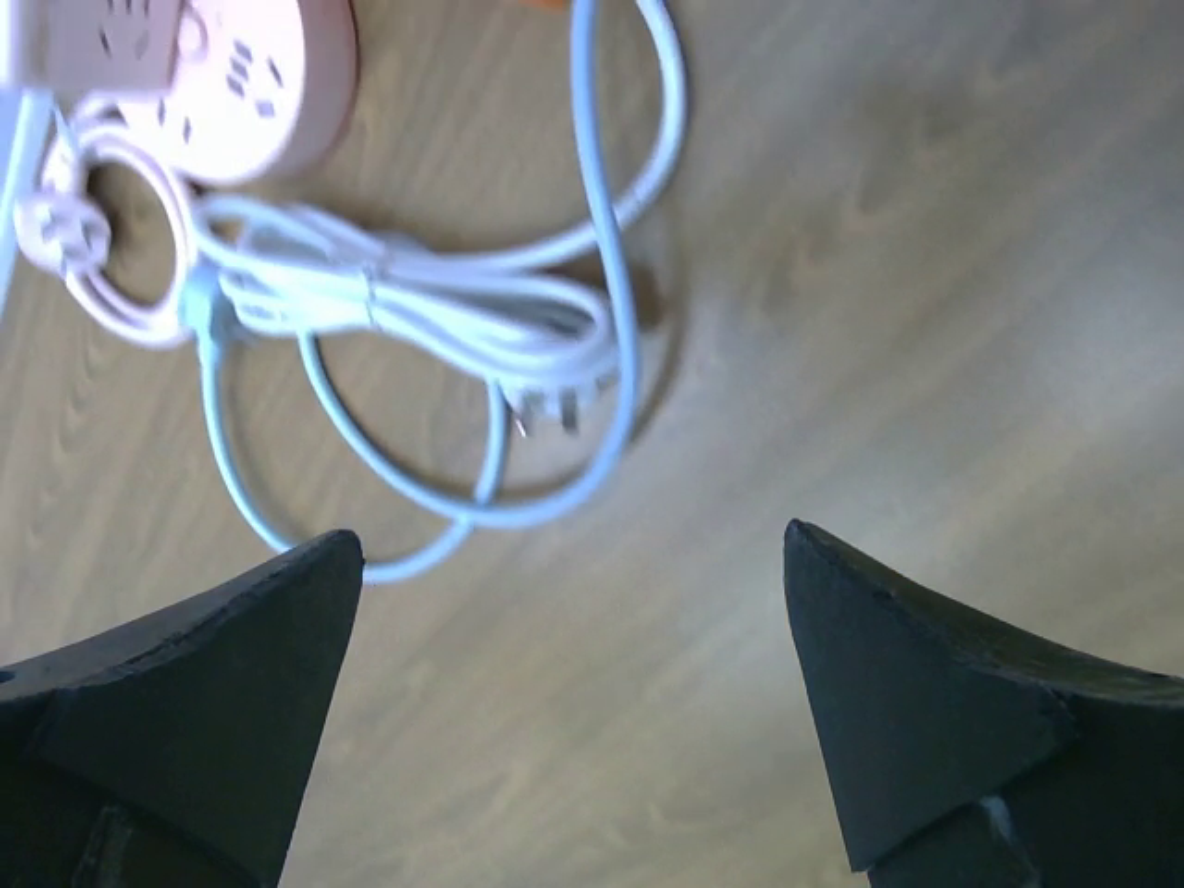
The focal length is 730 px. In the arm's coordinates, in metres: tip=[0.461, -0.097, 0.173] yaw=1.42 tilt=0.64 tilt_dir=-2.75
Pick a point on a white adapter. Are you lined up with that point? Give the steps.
White adapter: pixel (256, 102)
Spot straight below the gripper: (718, 383)
Gap right in the image ≈ -0.164 m
Gap up in the image ≈ 0.101 m
Image right, in the arm's axes = (cos(yaw), sin(yaw)) = (cos(1.42), sin(1.42)) = (0.150, 0.989)
Image up, in the arm's axes = (-sin(yaw), cos(yaw)) = (-0.989, 0.150)
Move = gap right · image right + gap up · image up = -0.164 · (0.150, 0.989) + 0.101 · (-0.989, 0.150) = (-0.124, -0.147) m
New position = tip + move = (0.461, -0.097) + (-0.124, -0.147) = (0.337, -0.244) m
Distance to move = √((-0.124)² + (-0.147)²) = 0.192 m
Lined up (within 0.02 m)? 0.192 ≥ 0.02, so no
